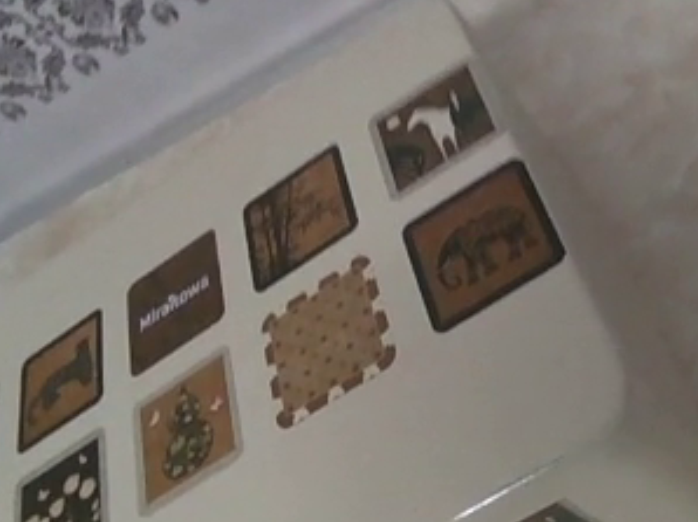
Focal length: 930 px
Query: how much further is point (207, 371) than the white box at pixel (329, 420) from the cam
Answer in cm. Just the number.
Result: 3.8
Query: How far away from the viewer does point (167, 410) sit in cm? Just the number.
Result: 28.3
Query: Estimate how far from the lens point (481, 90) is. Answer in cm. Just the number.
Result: 26.8
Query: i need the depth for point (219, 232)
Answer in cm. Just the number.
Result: 31.0
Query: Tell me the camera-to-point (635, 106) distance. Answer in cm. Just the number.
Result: 34.1
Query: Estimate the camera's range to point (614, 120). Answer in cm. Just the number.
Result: 34.5
